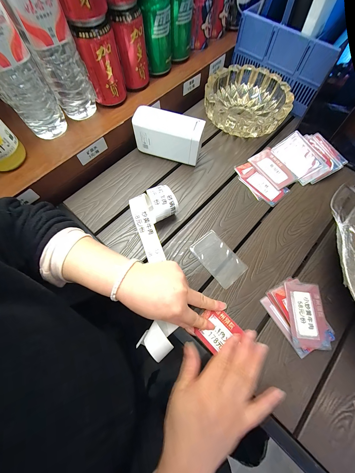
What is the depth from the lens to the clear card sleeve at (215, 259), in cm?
32.4
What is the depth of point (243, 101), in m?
0.389
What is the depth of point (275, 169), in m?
0.387
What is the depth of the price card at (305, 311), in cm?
28.4
